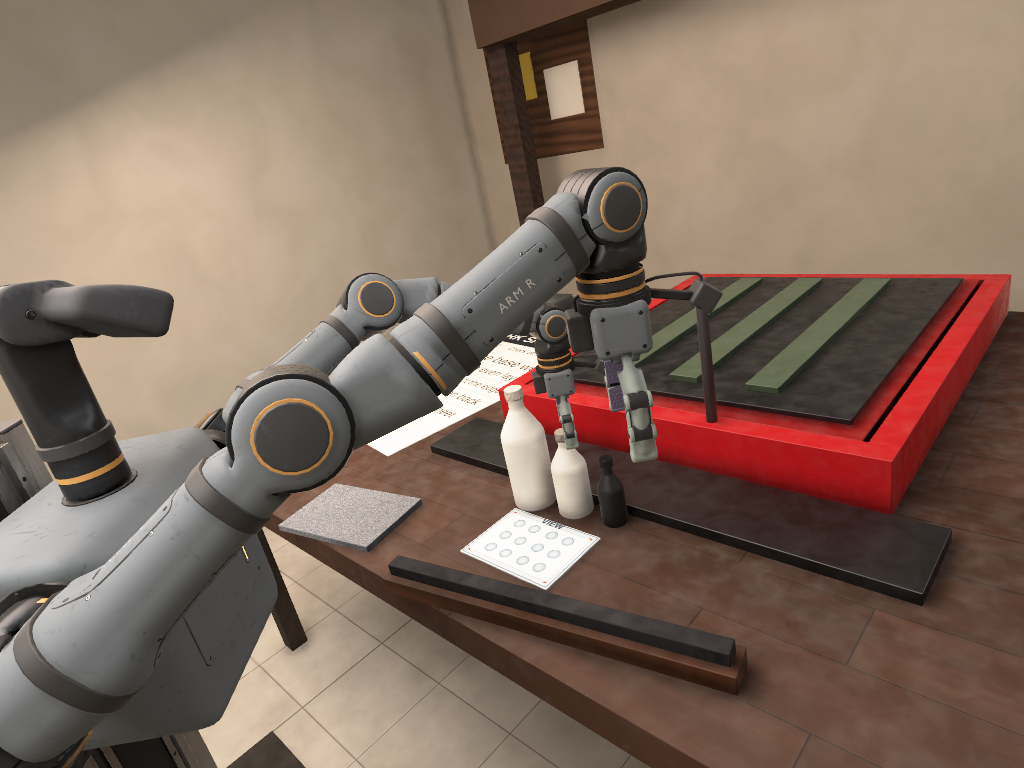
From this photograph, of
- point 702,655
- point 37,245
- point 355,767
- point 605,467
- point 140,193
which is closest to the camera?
point 702,655

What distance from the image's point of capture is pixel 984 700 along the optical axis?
74.8 centimetres

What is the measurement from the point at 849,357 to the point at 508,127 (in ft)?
7.419

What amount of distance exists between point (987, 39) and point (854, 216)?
2.221 ft

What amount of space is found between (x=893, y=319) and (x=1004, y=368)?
0.835 ft

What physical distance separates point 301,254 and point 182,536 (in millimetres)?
2875

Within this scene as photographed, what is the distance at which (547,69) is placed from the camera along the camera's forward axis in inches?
126.65

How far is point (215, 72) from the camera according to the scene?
2.741 metres

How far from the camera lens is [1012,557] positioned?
0.940 meters

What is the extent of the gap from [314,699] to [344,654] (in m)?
0.178

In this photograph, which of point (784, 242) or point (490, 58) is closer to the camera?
point (784, 242)

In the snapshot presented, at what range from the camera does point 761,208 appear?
2.776 m

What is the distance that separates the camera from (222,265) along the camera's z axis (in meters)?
2.859

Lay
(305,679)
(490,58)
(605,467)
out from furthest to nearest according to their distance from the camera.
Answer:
(490,58) → (305,679) → (605,467)

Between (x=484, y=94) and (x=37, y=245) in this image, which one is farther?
(x=484, y=94)

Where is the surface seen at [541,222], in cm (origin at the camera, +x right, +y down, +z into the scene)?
(2.5, -13.5, 53.2)

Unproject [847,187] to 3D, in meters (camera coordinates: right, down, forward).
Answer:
(1.326, -0.777, 2.514)

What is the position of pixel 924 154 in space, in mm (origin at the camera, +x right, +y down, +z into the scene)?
(1493, -830, 2301)

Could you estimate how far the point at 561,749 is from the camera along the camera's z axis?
64.20 inches

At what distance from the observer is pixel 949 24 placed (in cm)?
211.3

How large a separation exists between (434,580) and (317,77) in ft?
9.204

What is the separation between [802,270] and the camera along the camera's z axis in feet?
9.063

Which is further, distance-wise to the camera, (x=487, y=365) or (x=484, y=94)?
(x=484, y=94)
